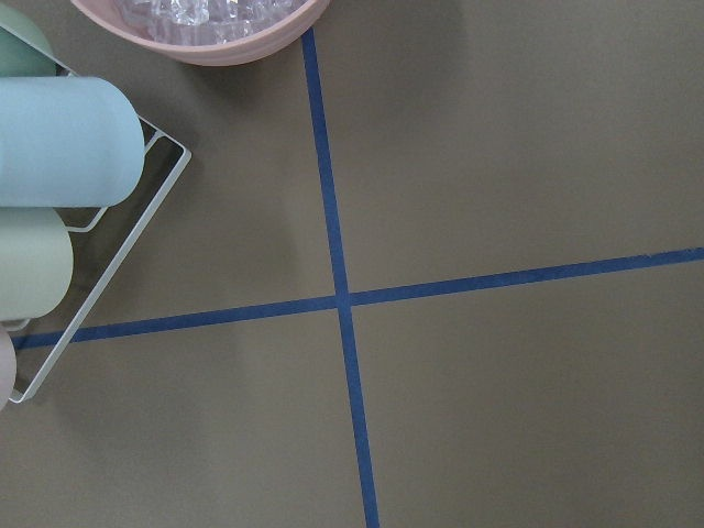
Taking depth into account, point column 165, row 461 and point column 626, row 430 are 34.9 cm apart.
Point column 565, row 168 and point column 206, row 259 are 28.1 cm apart.
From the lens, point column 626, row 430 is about 38.6 cm away.
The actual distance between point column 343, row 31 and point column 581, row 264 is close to 25.2 cm.
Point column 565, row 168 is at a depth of 38.7 cm.
